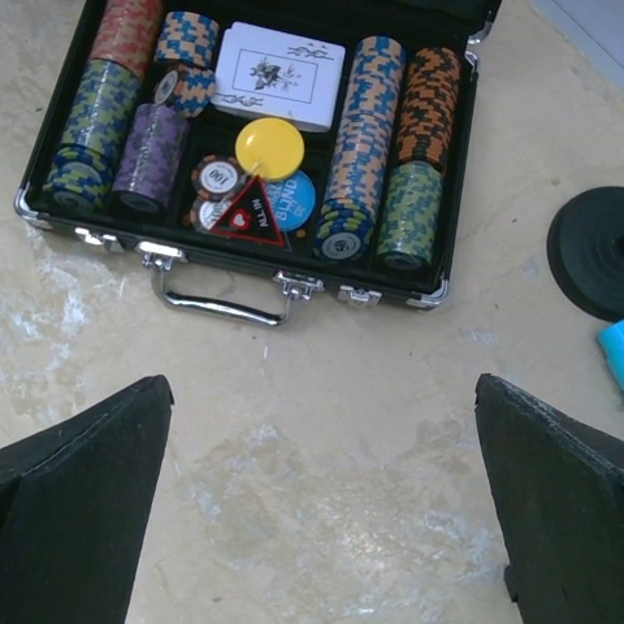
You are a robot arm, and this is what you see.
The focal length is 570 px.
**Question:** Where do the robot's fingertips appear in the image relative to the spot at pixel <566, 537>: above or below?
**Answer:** above

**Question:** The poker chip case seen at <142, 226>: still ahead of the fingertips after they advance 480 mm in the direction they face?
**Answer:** nope

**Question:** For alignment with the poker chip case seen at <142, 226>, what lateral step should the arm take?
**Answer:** 12.0 cm left

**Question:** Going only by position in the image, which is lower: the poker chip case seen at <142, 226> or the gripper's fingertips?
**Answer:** the gripper's fingertips

